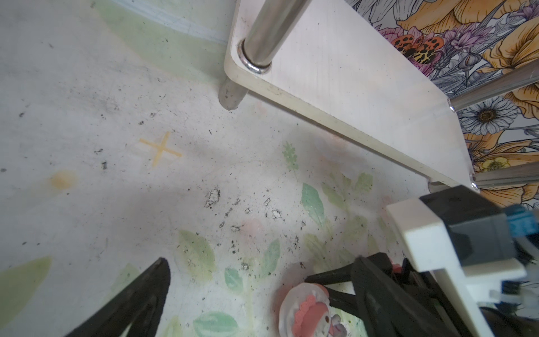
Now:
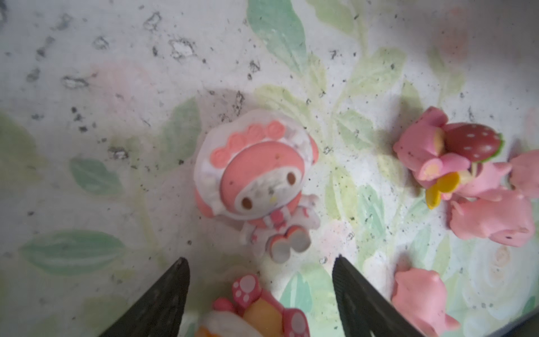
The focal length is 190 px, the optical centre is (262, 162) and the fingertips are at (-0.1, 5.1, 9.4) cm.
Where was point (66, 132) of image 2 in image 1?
[227, 253]
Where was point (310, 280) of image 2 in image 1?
out of view
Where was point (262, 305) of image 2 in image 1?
out of view
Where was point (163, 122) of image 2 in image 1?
[265, 250]
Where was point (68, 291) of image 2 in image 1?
out of view
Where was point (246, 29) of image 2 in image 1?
[301, 205]
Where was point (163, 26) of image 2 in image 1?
[270, 204]
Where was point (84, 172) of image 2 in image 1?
[229, 276]
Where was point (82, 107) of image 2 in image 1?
[235, 240]
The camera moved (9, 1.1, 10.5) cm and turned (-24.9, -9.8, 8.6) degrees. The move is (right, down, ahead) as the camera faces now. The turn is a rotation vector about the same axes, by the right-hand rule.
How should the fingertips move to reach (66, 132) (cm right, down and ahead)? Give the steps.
Same point in image 1: (227, 253)
Lens distortion: small
Without the rotation = (227, 253) rotated by (24.9, 9.8, -8.6) degrees = (269, 165)
Disparity in x = 269 - 66 = 203 px
Pixels from centre = 269 - 262 = 7 px
Depth = (focal length * move right - pixels from centre * move ahead) / disparity = (190 * 9 - 7 * 10.5) / 203 = (1710 - 73.5) / 203 = 1636.5 / 203 = 8.1 cm
Right of the camera = (x - centre x) * depth / focal length = (66 - 262) * 8.1 / 190 = -8.4 cm
Down from the camera = (y - centre y) * depth / focal length = (132 - 162) * 8.1 / 190 = -1.3 cm
Offset = (right, down, depth) - fingertips = (-8.4, -1.3, 8.1) - (-0.1, 5.1, 9.4) = (-8.3, -6.4, -1.3) cm
Is that point where the fingertips would close? no
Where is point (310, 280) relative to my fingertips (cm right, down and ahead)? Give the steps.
Same point in image 1: out of view, so can't triangulate
Depth: about 12.7 cm
Right of the camera: about 3.2 cm
Down from the camera: about 7.4 cm
Offset = (right, down, depth) - fingertips = (3.2, 7.4, 12.7) - (-0.1, 5.1, 9.4) = (3.3, 2.3, 3.3) cm
Is that point where the fingertips would close? no
